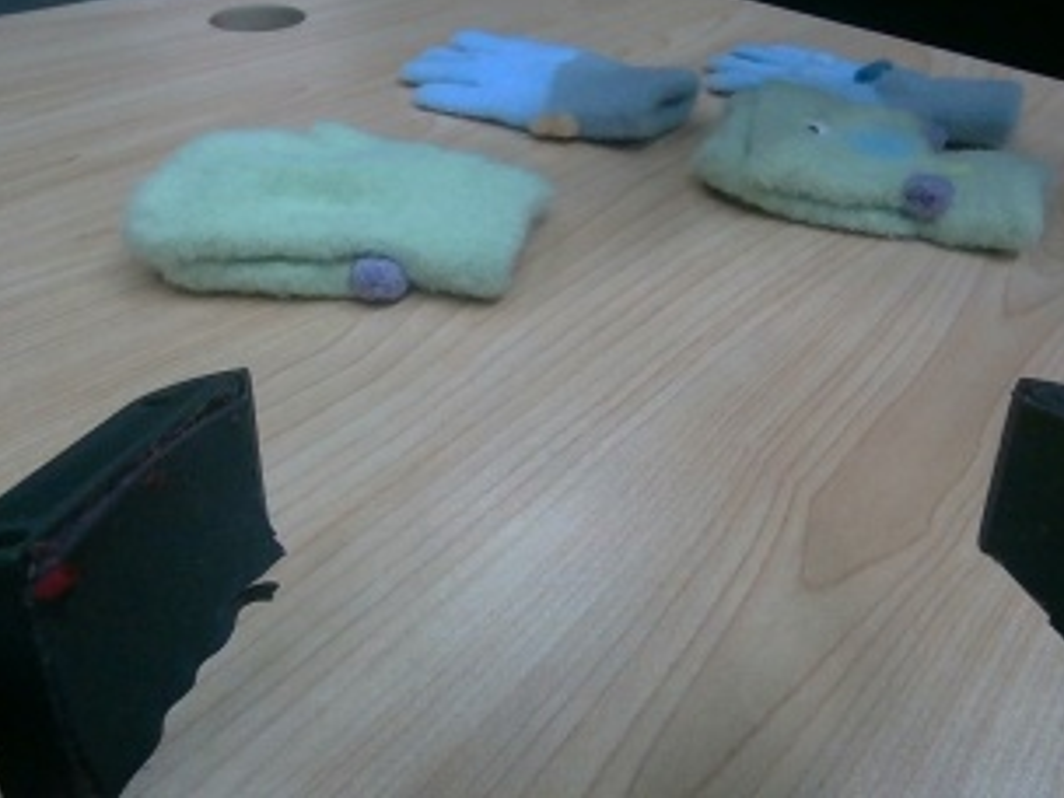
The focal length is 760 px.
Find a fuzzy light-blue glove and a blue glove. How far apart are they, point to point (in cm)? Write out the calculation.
Fuzzy light-blue glove: at (967, 106), depth ~ 30.7 cm
Blue glove: at (540, 89), depth ~ 31.2 cm
Offset across the image ~ 17.4 cm
Depth offset = 31.2 - 30.7 = 0.5 cm
Total distance = sqrt(offset across the image**2 + depth offset**2) = sqrt(17.4**2 + 0.5**2) = 17.4 cm
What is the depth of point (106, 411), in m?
0.17
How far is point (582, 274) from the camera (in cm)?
23.0
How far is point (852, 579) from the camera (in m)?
0.15
